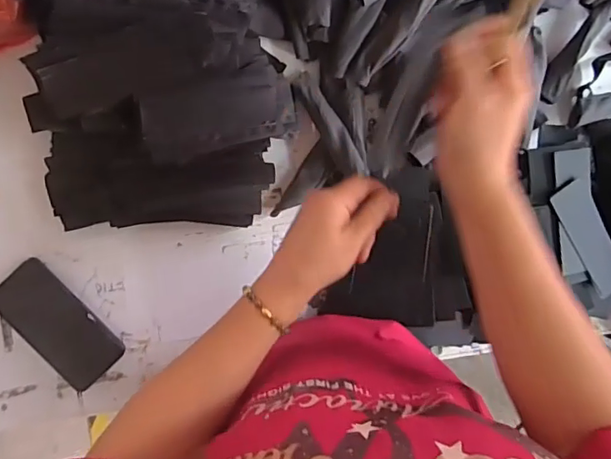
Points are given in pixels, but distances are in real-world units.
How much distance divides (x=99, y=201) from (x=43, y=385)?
9.92 inches

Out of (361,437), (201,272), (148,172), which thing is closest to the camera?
(361,437)

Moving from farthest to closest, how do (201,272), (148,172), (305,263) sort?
(201,272) → (148,172) → (305,263)

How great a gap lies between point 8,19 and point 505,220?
1.659 feet

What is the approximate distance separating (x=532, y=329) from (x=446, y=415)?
11.9 cm

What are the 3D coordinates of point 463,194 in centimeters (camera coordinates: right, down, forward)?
(12.8, -3.0, 41.3)

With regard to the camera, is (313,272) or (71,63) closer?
(313,272)

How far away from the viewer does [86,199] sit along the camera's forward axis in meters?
0.593

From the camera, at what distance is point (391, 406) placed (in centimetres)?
36.9

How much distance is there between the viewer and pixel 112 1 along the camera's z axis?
1.607ft

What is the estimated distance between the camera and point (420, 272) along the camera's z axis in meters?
0.643

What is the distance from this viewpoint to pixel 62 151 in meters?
0.582

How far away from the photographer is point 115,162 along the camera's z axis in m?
0.562

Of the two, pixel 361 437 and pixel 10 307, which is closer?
pixel 361 437

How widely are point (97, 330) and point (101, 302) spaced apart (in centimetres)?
3.4

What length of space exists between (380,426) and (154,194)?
0.390 meters

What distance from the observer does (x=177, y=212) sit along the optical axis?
0.617 meters

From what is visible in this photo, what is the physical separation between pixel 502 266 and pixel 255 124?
1.009 feet

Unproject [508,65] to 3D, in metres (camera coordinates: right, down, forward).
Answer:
(0.157, -0.127, 0.383)

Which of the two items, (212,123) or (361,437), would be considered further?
(212,123)

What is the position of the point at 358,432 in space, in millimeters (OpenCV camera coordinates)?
(32, 120, 321)

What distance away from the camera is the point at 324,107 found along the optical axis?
60.0cm

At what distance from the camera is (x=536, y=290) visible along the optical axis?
40.6 centimetres
